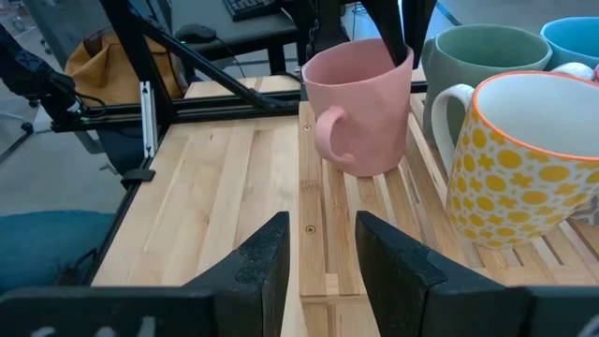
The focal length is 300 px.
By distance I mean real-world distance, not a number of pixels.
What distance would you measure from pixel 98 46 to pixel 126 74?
0.426ft

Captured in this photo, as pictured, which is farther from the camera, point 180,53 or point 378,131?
point 180,53

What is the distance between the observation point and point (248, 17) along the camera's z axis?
3.058 ft

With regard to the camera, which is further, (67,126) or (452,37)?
(67,126)

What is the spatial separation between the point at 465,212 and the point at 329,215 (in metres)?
0.11

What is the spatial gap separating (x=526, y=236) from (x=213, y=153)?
1.717ft

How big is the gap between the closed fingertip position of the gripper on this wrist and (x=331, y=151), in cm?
13.8

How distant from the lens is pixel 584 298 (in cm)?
3.5

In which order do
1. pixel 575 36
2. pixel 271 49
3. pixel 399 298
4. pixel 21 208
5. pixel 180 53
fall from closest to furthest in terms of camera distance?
pixel 399 298
pixel 575 36
pixel 180 53
pixel 271 49
pixel 21 208

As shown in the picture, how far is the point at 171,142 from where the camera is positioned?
64.0 centimetres

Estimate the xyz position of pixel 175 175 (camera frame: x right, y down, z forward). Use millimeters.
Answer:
(-233, 9, 570)

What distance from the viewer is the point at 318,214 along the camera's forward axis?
0.27 m

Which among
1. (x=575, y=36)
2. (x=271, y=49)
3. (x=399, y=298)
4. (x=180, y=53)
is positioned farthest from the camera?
(x=271, y=49)

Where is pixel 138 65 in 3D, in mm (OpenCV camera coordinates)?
(-311, -203, 586)

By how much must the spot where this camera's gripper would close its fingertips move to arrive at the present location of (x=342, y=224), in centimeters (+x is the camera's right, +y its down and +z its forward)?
(2.6, 2.7, 15.2)

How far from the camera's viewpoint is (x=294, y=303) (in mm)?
384

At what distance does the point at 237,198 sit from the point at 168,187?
138mm

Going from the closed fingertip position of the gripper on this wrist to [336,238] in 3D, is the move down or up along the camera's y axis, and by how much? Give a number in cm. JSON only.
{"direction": "down", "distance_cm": 3.8}

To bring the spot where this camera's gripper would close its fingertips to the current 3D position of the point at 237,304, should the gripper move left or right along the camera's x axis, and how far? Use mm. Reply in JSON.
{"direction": "left", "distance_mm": 20}

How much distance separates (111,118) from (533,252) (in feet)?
2.61

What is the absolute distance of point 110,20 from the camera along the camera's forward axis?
20.30 inches

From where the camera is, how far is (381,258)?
0.08 m

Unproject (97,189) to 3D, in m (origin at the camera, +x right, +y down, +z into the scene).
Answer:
(-1.124, 0.106, 1.682)

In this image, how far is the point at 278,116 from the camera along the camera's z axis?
674mm

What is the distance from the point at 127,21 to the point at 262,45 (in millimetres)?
418

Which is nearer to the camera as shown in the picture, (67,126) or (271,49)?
(67,126)

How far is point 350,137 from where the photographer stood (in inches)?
10.09
